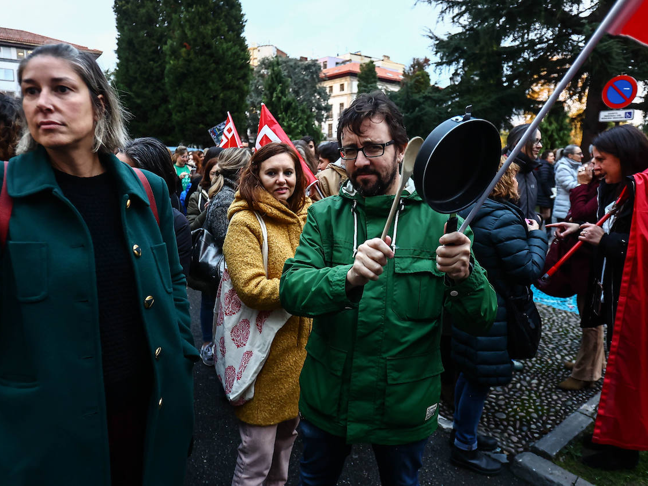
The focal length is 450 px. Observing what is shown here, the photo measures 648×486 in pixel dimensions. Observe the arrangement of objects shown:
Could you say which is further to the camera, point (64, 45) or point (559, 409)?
point (559, 409)

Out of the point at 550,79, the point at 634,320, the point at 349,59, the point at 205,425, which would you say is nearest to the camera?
the point at 634,320

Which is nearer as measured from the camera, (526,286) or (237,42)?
(526,286)

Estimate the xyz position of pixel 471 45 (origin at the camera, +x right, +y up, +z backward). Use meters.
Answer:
(4.68, 6.26, -14.10)

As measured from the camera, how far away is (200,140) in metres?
30.2

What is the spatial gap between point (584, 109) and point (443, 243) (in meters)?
14.9

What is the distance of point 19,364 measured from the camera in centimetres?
136

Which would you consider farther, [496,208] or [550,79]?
[550,79]

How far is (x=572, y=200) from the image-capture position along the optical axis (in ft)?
14.9

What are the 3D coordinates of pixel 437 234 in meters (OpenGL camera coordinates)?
(0.46, 0.03, -1.80)

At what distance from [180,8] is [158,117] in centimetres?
787

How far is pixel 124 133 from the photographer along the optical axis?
1774mm

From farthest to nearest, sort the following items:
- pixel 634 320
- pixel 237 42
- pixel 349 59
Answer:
1. pixel 349 59
2. pixel 237 42
3. pixel 634 320

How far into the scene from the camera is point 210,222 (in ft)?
12.3

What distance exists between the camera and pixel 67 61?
4.86 feet

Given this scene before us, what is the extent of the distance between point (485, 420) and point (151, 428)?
2832mm

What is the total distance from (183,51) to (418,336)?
31.6m

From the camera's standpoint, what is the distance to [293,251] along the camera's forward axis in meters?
2.56

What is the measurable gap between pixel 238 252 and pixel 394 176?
3.15 feet

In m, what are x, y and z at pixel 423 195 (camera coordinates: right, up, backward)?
(0.27, 0.13, -1.23)

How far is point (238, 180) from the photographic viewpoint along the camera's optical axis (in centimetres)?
299

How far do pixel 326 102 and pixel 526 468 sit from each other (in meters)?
39.6

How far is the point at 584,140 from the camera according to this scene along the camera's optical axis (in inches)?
503
